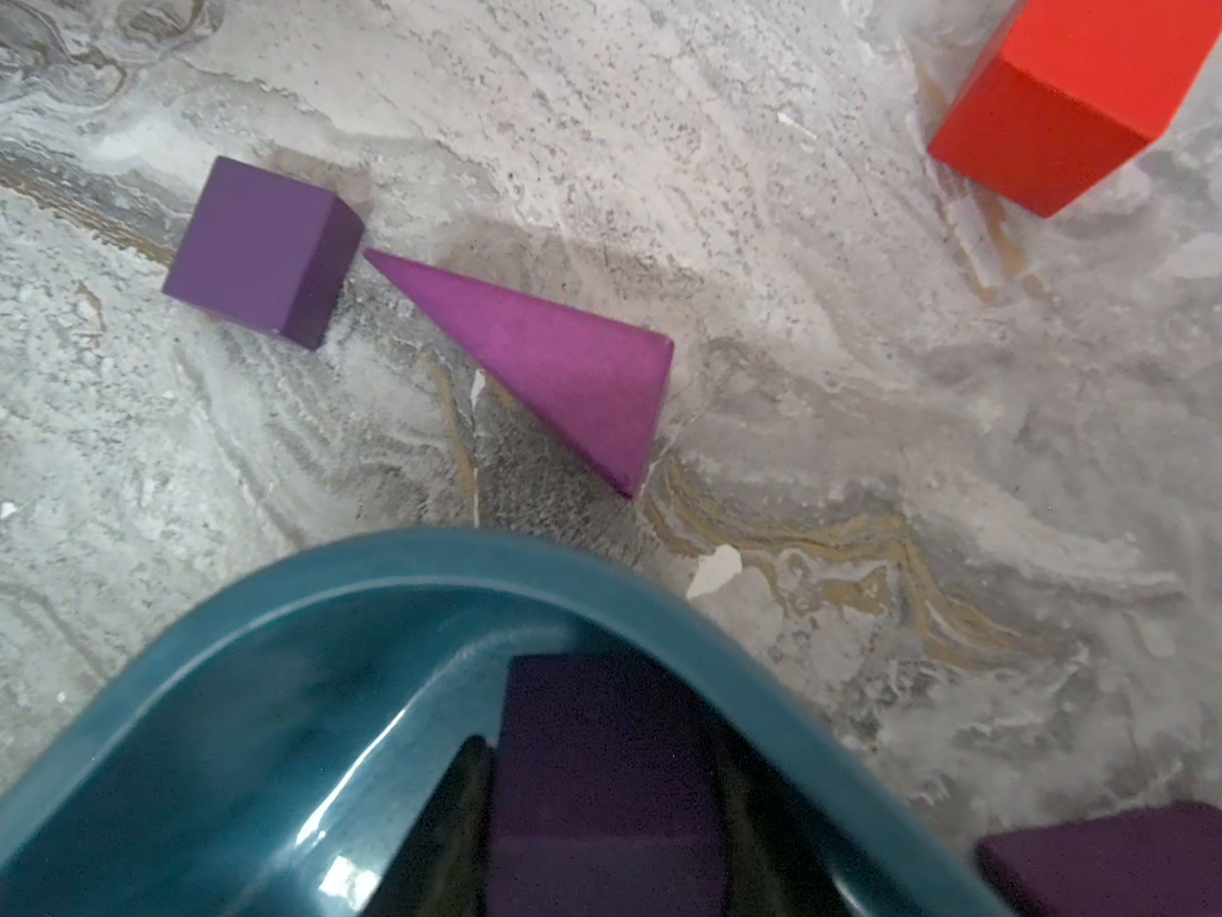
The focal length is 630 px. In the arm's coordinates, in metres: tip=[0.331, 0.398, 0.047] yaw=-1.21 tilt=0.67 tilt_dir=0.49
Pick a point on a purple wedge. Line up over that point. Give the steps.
Purple wedge: pixel (561, 360)
Spot straight below the gripper: (626, 719)
Error right in the picture ≈ -0.012 m
Error up in the picture ≈ 0.063 m
Picture right, in the arm's axes = (cos(yaw), sin(yaw)) = (cos(-1.21), sin(-1.21)) = (0.353, -0.936)
Picture up, in the arm's axes = (-sin(yaw), cos(yaw)) = (0.936, 0.353)
Move = error right × picture right + error up × picture up = -0.012 × (0.353, -0.936) + 0.063 × (0.936, 0.353) = (0.055, 0.033) m
Goal = tip + move = (0.331, 0.398) + (0.055, 0.033) = (0.386, 0.431) m
Distance to move = √(0.055² + 0.033²) = 0.064 m
Already lined up (within 0.02 m)? 0.064 ≥ 0.02, so no
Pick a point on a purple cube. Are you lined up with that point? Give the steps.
Purple cube: pixel (265, 252)
Spot straight below the gripper: (626, 719)
Error right in the picture ≈ -0.074 m
Error up in the picture ≈ 0.085 m
Picture right, in the arm's axes = (cos(yaw), sin(yaw)) = (cos(-1.21), sin(-1.21)) = (0.353, -0.936)
Picture up, in the arm's axes = (-sin(yaw), cos(yaw)) = (0.936, 0.353)
Move = error right × picture right + error up × picture up = -0.074 × (0.353, -0.936) + 0.085 × (0.936, 0.353) = (0.053, 0.099) m
Goal = tip + move = (0.331, 0.398) + (0.053, 0.099) = (0.384, 0.497) m
Distance to move = √(0.053² + 0.099²) = 0.112 m
Lined up (within 0.02 m)? 0.112 ≥ 0.02, so no
